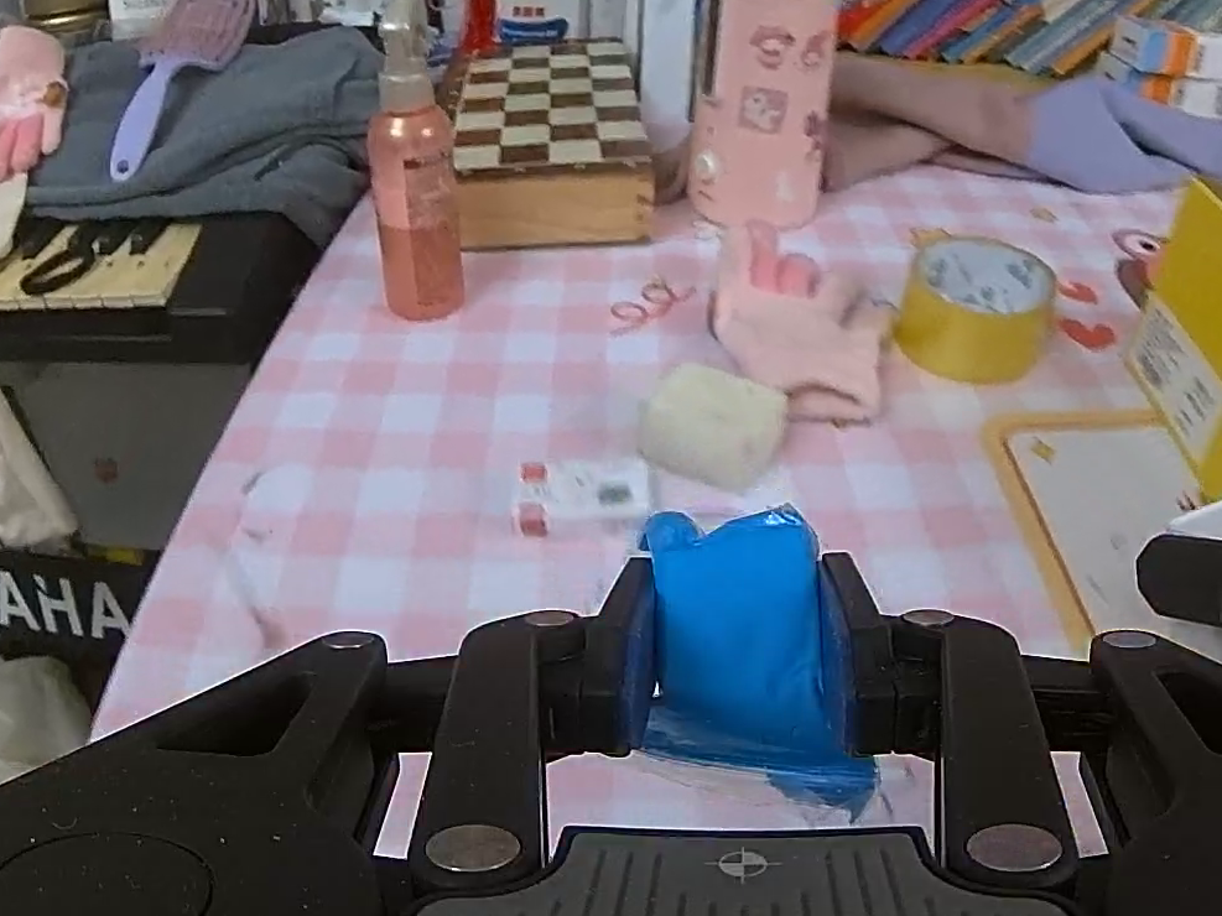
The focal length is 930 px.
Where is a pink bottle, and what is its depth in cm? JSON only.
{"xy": [768, 11], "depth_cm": 51.1}
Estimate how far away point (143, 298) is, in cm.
45.2
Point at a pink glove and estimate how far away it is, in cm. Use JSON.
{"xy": [4, 128], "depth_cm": 50.7}
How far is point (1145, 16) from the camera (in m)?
0.792
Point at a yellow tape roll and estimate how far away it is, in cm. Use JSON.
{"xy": [975, 318], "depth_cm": 45.8}
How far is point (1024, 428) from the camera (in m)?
0.449
